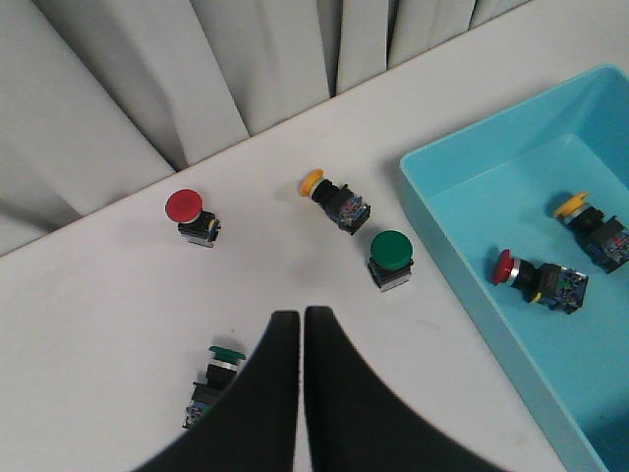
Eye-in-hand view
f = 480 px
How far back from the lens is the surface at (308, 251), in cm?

approximately 53 centimeters

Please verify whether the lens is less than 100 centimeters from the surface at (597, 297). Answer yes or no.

yes

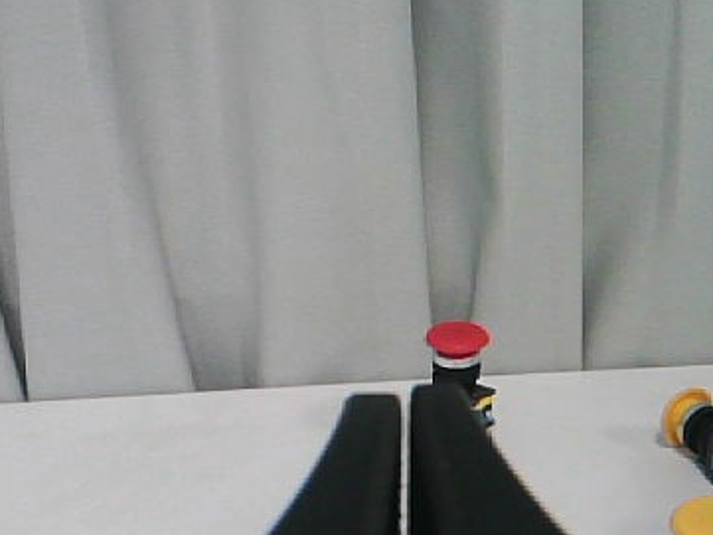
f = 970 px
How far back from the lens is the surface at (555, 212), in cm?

approximately 64 centimeters

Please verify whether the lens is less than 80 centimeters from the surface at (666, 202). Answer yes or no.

yes

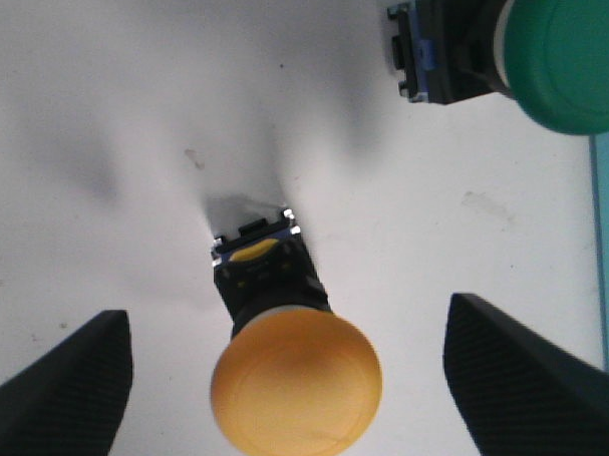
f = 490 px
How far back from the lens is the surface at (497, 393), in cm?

approximately 9 centimeters

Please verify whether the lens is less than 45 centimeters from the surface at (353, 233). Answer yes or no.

yes

